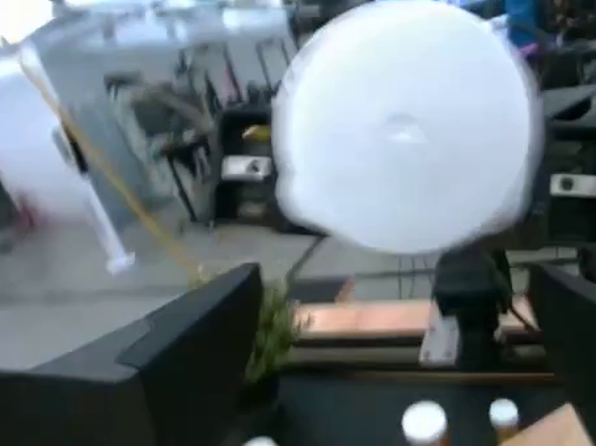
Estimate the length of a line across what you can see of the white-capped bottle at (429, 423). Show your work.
Real span ≈ 4.7 cm
Opposite edges: (402, 423), (447, 423)
Apparent span = 447 - 402 = 45 px
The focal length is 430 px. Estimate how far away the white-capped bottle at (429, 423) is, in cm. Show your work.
Distance = focal length × real span / apparent span = 430 × 4.7 / 45 = 44.9 cm
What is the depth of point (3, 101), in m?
3.806
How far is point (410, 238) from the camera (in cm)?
8.9
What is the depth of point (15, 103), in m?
3.835
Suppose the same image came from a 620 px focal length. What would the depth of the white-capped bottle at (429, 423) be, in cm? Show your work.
Distance = focal length × real span / apparent span = 620 × 4.7 / 45 = 64.8 cm
